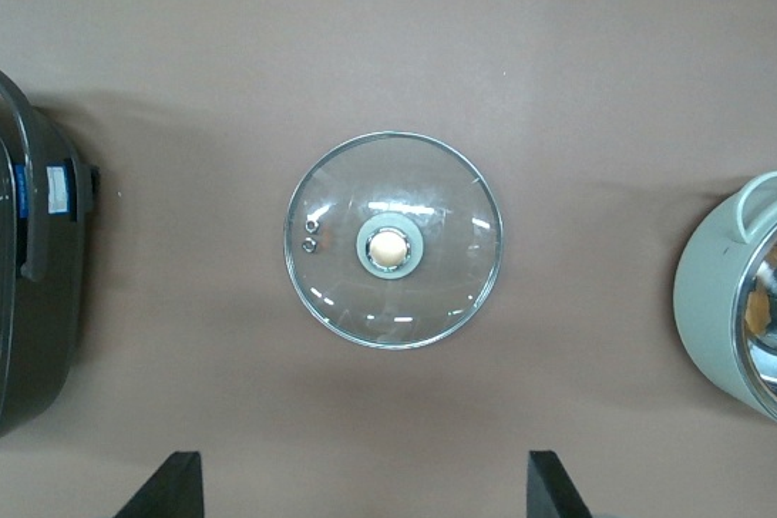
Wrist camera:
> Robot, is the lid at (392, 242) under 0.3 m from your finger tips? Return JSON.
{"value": false}
